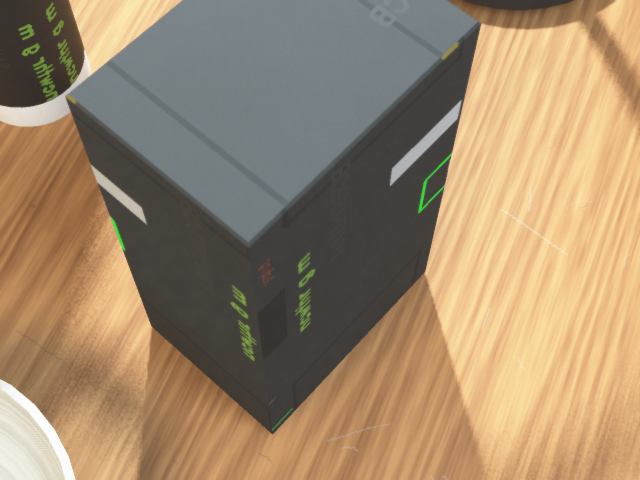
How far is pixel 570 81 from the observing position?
47.1 cm

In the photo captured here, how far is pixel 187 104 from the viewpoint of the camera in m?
0.27

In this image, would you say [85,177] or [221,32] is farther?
[85,177]

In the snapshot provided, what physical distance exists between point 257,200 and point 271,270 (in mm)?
26

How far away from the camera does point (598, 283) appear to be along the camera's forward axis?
42.4 centimetres

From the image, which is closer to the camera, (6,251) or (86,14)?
(6,251)

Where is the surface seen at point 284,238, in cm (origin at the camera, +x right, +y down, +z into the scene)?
(-0.9, 0.0, 26.6)

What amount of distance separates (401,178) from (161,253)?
3.06 inches

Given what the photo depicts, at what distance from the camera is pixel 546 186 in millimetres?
445

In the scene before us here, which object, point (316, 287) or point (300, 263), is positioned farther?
point (316, 287)

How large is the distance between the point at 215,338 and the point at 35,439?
0.257 feet

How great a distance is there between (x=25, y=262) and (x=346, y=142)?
212mm

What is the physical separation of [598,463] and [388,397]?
83mm

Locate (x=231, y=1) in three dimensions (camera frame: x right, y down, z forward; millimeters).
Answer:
(-25, -66, 284)

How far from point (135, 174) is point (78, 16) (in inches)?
9.37

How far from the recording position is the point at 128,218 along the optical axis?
0.32 m

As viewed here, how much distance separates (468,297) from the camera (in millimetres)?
421

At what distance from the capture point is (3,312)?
41.7 centimetres

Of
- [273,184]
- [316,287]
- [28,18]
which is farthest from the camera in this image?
[28,18]

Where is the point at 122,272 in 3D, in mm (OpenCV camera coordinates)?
(-82, 14, 426)

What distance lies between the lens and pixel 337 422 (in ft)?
1.30

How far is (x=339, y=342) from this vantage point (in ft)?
1.26

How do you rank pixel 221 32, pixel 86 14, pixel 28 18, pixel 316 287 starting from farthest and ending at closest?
pixel 86 14 → pixel 28 18 → pixel 316 287 → pixel 221 32
